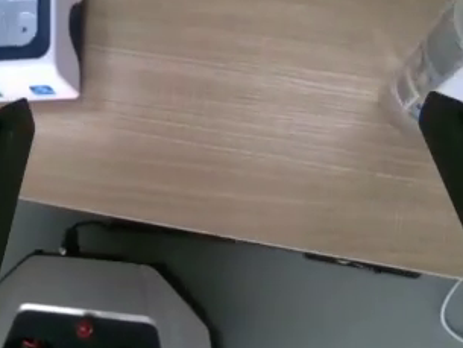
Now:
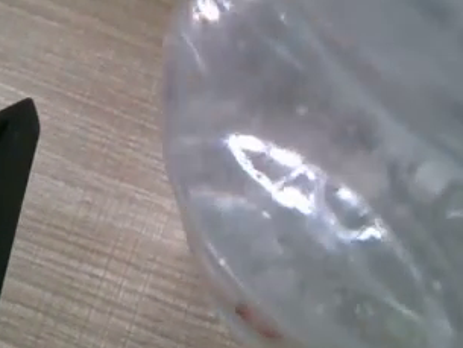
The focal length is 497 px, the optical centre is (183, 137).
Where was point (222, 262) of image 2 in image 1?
[399, 100]
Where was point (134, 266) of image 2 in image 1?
[356, 110]
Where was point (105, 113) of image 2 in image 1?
[317, 38]
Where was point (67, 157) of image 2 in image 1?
[305, 65]
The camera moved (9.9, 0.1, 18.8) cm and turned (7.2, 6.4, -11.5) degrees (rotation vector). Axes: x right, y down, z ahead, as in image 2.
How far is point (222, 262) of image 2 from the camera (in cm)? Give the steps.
In image 1: (399, 100)
Lens distortion: small
Without the rotation = (399, 100) rotated by (-7.2, -6.4, 11.5) degrees = (333, 199)
Parallax in x = 333 − 222 = 111 px
Pixels from centre = 333 − 183 = 150 px
Depth = (focal length × move right − pixels from centre × move ahead) ÷ parallax = (497 × 9.9 − 150 × 18.8) ÷ 111 = (4920.3 − 2820) ÷ 111 = 2100.3 ÷ 111 = 18.9 cm
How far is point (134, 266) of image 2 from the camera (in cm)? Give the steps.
In image 1: (356, 110)
Lens distortion: small
Without the rotation = (356, 110) rotated by (-7.2, -6.4, 11.5) degrees = (293, 201)
Parallax in x = 293 − 134 = 159 px
Pixels from centre = 293 − 183 = 110 px
Depth = (focal length × move right − pixels from centre × move ahead) ÷ parallax = (497 × 9.9 − 110 × 18.8) ÷ 159 = (4920.3 − 2068) ÷ 159 = 2852.3 ÷ 159 = 17.9 cm
